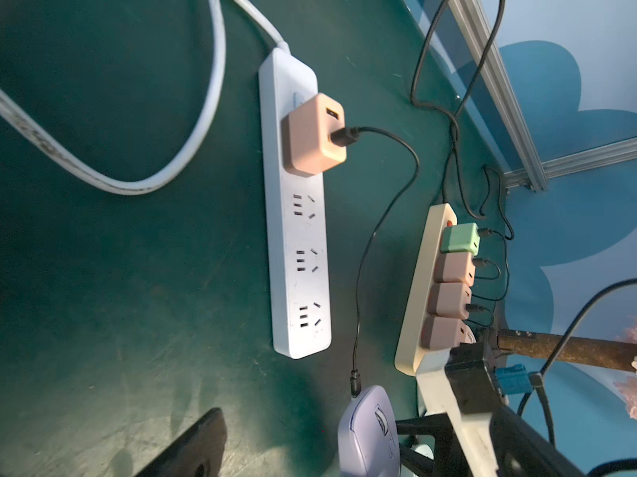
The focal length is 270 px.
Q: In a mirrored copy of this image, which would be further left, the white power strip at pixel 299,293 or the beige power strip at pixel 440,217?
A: The beige power strip.
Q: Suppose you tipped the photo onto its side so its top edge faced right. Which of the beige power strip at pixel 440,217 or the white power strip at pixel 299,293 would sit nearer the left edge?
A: The white power strip.
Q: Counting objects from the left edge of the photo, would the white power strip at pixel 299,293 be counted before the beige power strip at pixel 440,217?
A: Yes.
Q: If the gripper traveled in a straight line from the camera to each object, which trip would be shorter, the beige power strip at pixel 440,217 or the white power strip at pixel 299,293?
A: The white power strip.
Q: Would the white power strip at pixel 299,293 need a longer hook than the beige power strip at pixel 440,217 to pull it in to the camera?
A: No.
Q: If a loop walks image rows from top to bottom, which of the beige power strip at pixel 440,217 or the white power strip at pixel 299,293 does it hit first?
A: The beige power strip.
